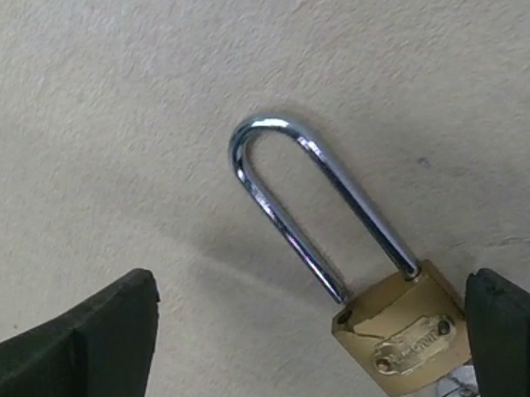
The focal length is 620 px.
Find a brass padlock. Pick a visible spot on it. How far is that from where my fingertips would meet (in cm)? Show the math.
Where the fingertips would meet: pixel (311, 280), depth ≈ 15.0 cm
Brass padlock: pixel (396, 324), depth ≈ 15.1 cm
Forward = object depth − fingertip depth = 15.1 − 15.0 = 0.1 cm
Right of the fingertips ≈ 2.1 cm
Down from the fingertips ≈ 1.1 cm
Total distance = √(forward² + right² + down²) = √(0.1² + 2.1² + 1.1²) = 2.4 cm
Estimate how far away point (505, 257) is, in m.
0.150
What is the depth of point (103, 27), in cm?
13.9
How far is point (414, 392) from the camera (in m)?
0.176
